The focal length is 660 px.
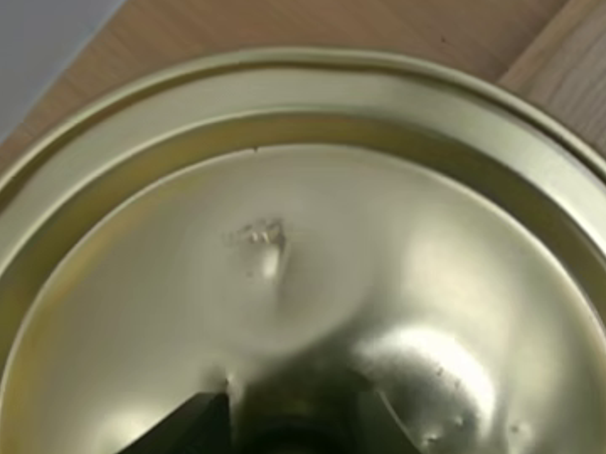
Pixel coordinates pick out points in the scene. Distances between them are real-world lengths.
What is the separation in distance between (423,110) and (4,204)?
3.48 inches

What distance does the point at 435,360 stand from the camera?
142mm

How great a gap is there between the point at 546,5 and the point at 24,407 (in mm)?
271

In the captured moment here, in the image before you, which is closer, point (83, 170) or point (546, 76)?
point (83, 170)

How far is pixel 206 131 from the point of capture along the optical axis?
0.457ft

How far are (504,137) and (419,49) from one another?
18.8cm

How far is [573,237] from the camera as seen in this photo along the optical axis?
132 mm

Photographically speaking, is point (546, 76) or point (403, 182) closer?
point (403, 182)

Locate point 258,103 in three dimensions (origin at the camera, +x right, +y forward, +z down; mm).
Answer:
(-9, 137, -25)

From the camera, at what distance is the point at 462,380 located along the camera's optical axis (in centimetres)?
14.2

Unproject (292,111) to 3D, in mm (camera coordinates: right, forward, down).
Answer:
(-2, 137, -24)

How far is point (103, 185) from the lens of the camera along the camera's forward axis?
0.14 m

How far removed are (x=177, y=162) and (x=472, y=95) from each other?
0.206ft

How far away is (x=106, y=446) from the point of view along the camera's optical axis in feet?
0.49

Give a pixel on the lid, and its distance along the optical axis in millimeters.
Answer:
(482,276), 139 millimeters

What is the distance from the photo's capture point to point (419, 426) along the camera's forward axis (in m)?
0.14

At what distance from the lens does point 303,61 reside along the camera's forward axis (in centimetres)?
13.5

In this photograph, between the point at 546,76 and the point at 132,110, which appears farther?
the point at 546,76
